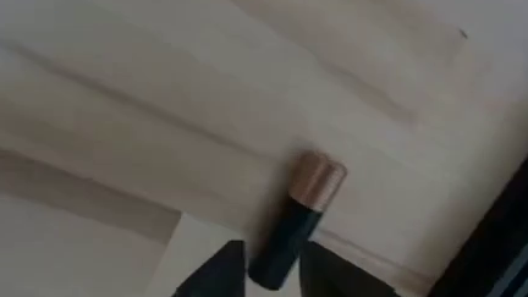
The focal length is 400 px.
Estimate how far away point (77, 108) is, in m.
0.112
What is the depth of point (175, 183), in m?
0.128
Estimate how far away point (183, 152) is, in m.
0.124
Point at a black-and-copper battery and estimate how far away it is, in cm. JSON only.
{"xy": [320, 172], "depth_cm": 13.5}
